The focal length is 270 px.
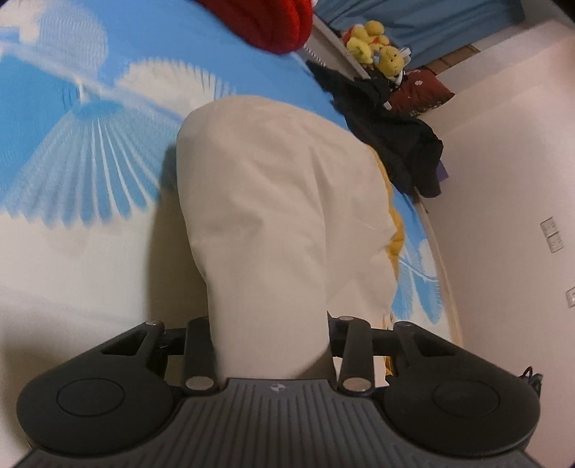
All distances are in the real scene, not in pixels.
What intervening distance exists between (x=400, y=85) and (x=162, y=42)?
1.450m

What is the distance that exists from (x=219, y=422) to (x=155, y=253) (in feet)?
0.528

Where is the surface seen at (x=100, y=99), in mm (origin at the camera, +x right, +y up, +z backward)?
(-168, 133, -181)

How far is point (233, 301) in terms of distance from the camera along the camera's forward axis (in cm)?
10.0

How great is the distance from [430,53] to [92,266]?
2.338 metres

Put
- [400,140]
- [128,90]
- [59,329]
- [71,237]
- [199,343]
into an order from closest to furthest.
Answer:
[199,343] → [59,329] → [71,237] → [128,90] → [400,140]

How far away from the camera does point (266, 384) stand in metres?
0.062

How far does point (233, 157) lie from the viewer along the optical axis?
133 millimetres

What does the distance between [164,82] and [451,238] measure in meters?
1.458

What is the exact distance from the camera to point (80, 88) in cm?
16.3

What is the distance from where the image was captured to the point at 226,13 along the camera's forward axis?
1.490 feet

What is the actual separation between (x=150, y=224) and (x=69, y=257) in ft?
0.233

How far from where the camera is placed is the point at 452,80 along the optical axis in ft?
3.922

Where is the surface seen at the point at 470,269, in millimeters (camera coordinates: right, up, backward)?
(938, -125, -1118)

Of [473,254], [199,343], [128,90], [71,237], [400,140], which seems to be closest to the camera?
[199,343]

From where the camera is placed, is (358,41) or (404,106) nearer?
(358,41)

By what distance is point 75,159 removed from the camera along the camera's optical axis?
15.2cm

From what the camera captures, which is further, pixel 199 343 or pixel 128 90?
pixel 128 90

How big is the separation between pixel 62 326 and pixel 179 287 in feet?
0.301

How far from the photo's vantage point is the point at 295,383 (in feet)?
0.204

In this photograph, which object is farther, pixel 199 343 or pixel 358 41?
pixel 358 41

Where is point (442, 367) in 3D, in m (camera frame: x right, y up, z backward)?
(0.045, -0.035, -0.061)

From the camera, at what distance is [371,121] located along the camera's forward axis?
0.901 meters
